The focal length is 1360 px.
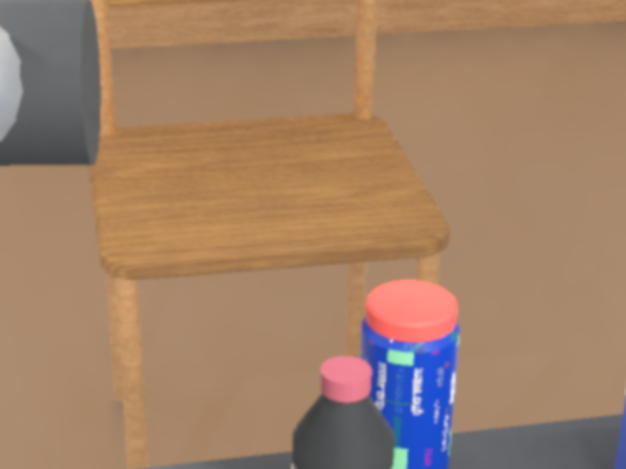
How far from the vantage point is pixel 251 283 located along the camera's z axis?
2518mm

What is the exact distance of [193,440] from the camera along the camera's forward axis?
207.6cm

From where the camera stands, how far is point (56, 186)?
2.88m

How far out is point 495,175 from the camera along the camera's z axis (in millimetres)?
2963

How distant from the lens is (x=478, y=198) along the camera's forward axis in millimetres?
2859

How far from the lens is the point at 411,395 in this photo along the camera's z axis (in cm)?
89.8

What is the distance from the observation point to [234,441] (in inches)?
81.64

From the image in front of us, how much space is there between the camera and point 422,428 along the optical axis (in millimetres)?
912
